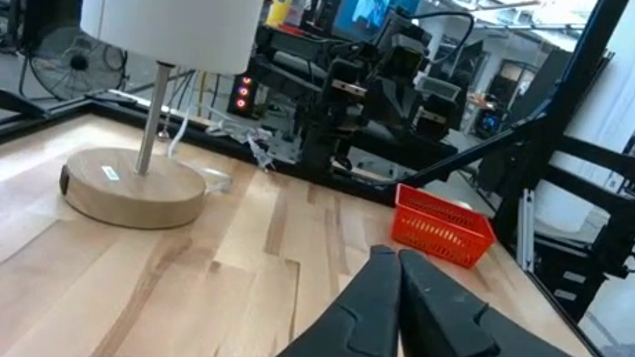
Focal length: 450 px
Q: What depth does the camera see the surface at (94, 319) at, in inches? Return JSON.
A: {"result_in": 13.3}
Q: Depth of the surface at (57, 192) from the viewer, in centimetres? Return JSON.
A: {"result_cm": 47.7}
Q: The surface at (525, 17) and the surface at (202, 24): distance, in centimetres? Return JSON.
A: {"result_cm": 474.8}
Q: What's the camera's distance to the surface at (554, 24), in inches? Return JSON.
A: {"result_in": 168.7}
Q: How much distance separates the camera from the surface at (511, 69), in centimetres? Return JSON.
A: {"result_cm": 426.4}
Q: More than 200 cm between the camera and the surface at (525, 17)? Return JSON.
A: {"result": true}
